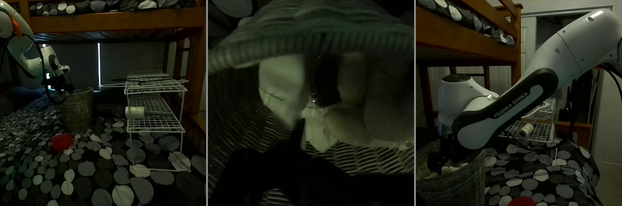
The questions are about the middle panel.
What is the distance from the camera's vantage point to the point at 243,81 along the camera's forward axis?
0.271 metres

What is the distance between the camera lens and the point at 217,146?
238mm

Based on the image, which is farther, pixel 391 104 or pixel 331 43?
pixel 391 104

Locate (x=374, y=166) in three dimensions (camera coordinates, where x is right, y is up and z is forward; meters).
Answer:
(0.090, -0.091, 0.293)

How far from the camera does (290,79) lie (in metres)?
0.221

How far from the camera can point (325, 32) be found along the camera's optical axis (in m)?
0.084

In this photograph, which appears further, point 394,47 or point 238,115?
point 238,115

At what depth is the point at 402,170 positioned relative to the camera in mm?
266

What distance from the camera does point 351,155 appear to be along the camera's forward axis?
1.042ft

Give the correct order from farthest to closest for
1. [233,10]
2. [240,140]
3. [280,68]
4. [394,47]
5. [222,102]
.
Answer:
[233,10]
[240,140]
[222,102]
[280,68]
[394,47]

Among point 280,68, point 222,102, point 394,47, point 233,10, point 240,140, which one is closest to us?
point 394,47

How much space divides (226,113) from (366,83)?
0.555 ft

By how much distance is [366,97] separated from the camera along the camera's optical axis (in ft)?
0.785

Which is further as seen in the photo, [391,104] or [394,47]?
[391,104]

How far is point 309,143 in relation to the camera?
13.23 inches

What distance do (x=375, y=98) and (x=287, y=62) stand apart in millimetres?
103

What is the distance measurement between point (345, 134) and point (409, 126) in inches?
2.70

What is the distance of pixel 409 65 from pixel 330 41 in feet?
0.615

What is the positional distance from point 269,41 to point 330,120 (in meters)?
0.165

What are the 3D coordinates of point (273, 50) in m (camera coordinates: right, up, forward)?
(-0.015, 0.022, 0.087)

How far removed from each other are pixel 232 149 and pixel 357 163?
17.4 centimetres

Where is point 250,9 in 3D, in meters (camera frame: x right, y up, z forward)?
(-0.092, 0.143, 0.325)

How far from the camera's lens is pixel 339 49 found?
0.278 feet
